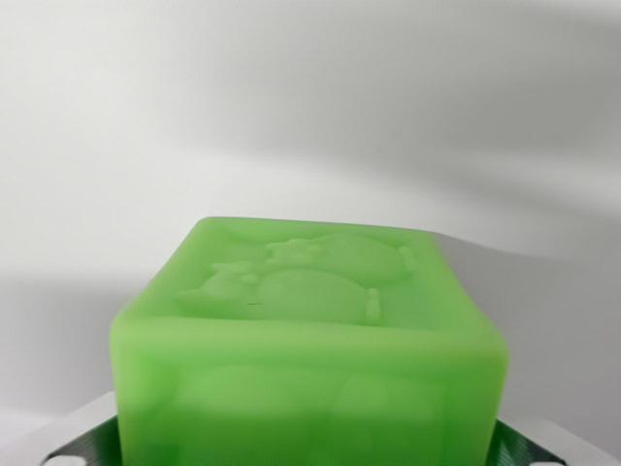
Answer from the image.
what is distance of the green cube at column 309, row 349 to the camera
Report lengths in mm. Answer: roughly 74 mm
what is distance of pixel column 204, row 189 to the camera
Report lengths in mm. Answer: roughly 106 mm
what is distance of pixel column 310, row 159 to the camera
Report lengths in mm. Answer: roughly 104 mm
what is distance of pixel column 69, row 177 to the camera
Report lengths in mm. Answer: roughly 105 mm
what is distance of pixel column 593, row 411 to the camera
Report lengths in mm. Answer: roughly 121 mm
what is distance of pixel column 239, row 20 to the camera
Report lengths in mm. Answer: roughly 96 mm
